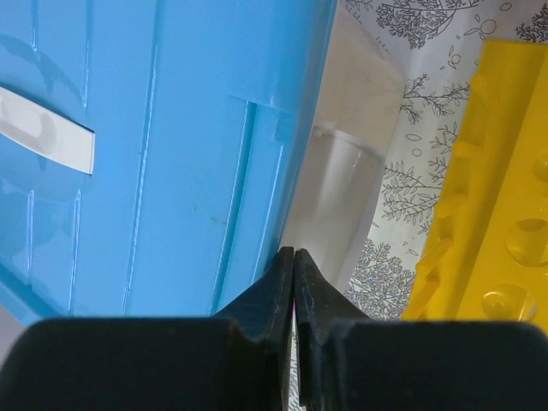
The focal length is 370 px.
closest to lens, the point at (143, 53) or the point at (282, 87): The point at (282, 87).
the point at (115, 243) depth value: 7 inches.
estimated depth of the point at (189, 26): 5 inches.
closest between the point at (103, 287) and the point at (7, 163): The point at (103, 287).
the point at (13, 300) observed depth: 9 inches.
